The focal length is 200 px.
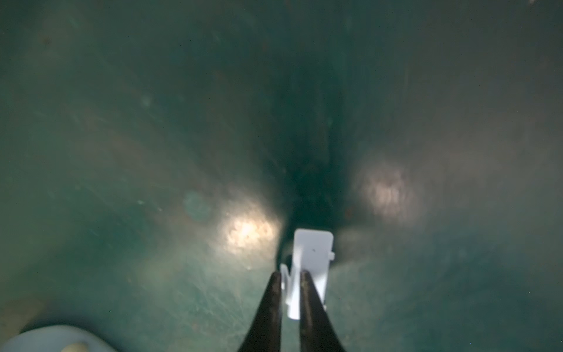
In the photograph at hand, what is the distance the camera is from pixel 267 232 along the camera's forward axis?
9.4 cm

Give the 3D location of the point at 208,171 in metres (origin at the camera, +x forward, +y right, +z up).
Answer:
(0.085, -0.033, 0.001)

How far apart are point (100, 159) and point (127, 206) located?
2.3cm

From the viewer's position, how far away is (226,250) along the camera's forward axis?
0.330 ft

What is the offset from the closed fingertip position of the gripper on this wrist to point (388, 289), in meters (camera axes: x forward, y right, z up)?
(0.006, 0.052, -0.005)

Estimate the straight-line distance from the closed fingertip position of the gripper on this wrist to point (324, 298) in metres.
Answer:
0.025

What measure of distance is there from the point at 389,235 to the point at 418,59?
0.216ft

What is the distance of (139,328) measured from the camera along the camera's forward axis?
0.133m

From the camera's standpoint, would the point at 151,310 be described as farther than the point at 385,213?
Yes

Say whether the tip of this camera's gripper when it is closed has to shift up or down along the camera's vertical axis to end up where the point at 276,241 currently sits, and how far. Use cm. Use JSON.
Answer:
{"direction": "up", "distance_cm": 2.0}

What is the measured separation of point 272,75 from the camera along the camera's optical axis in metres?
0.069

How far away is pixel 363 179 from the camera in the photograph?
3.16 inches

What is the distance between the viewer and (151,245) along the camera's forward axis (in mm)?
104

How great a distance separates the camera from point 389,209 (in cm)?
8.4

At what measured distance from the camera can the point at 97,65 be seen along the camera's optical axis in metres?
0.073

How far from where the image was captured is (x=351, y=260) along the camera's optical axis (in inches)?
3.80

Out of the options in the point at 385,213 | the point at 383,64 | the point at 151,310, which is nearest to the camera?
the point at 383,64

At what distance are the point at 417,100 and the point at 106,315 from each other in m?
0.208

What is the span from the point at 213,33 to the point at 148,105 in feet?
0.120

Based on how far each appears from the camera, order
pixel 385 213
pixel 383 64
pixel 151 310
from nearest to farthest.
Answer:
1. pixel 383 64
2. pixel 385 213
3. pixel 151 310

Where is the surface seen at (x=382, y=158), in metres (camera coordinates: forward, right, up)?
(0.076, 0.038, 0.005)

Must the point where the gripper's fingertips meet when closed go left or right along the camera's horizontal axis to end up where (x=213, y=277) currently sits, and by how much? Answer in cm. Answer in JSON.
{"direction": "left", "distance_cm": 4.0}

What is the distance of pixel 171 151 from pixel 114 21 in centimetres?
4.4

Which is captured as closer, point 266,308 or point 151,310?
point 266,308

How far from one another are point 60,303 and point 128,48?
164mm

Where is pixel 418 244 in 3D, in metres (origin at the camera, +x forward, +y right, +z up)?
(0.090, 0.060, -0.030)
